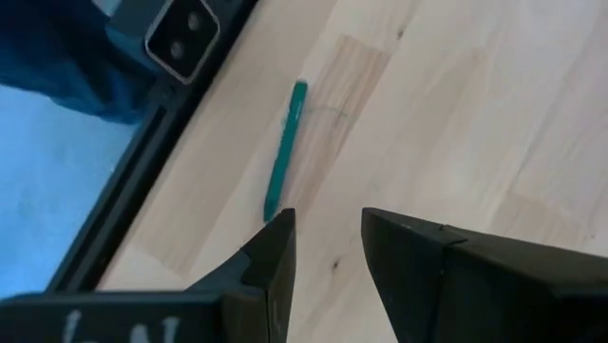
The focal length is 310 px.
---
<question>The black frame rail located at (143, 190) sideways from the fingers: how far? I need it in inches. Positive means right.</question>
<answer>-4.6</answer>
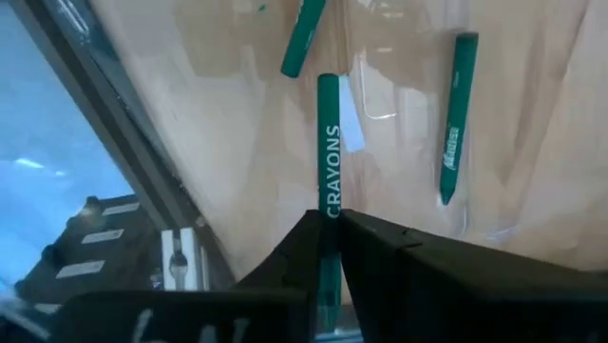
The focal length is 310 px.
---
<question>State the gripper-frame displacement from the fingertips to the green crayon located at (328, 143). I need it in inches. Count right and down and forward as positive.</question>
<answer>-0.1, -1.1, +0.0</answer>
